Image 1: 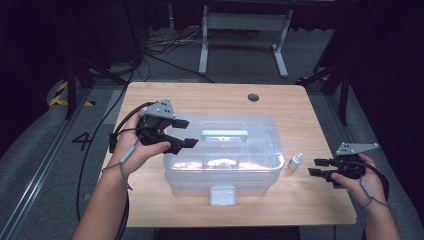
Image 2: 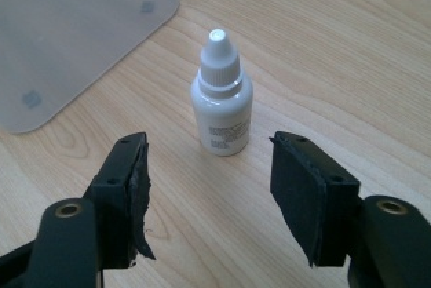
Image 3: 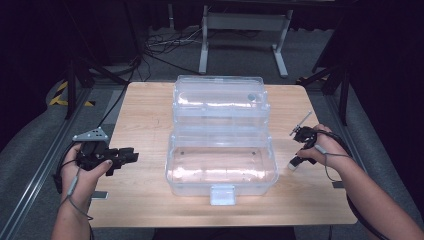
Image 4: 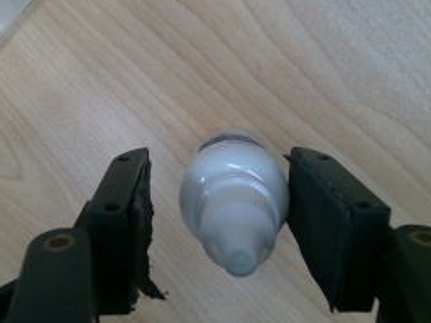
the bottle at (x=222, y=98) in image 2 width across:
2.9 centimeters
